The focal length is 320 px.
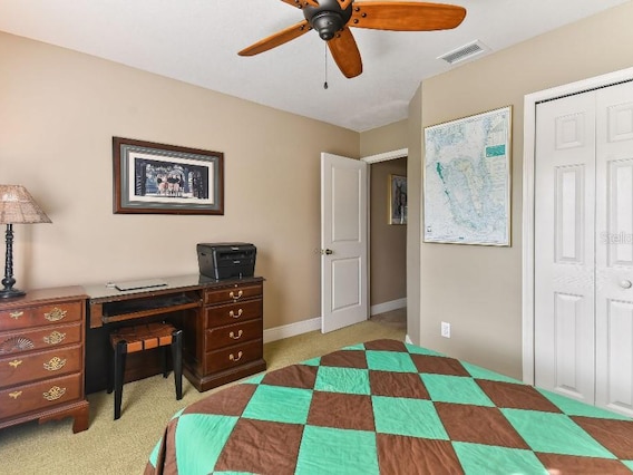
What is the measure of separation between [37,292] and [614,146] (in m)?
3.71

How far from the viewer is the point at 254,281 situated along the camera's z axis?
2.76 meters

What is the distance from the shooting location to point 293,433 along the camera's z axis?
3.46 feet

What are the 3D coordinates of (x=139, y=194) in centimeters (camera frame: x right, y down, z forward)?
(-147, -36, 263)

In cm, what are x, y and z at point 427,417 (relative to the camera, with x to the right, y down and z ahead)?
(39, 64, 114)

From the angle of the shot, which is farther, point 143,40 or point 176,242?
point 176,242

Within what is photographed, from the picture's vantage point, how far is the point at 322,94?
315cm

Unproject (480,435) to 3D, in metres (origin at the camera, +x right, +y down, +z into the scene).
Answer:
(0.53, 0.63, 1.04)

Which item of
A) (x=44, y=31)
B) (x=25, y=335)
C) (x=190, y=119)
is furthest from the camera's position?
(x=190, y=119)

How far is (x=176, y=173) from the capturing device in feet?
9.23

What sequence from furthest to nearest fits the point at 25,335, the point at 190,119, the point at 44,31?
the point at 190,119 → the point at 44,31 → the point at 25,335

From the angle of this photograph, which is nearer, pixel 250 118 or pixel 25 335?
pixel 25 335

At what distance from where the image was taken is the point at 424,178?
292cm

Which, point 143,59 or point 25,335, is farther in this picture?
point 143,59

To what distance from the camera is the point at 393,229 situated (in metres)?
4.84

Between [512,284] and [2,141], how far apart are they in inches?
145

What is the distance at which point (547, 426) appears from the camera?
3.56ft

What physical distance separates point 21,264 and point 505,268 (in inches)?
136

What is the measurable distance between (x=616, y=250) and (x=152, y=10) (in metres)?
3.17

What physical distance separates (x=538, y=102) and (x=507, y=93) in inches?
9.1

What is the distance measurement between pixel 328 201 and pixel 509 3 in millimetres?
2313

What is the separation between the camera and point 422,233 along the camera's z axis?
294 centimetres

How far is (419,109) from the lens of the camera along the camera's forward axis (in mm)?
2988
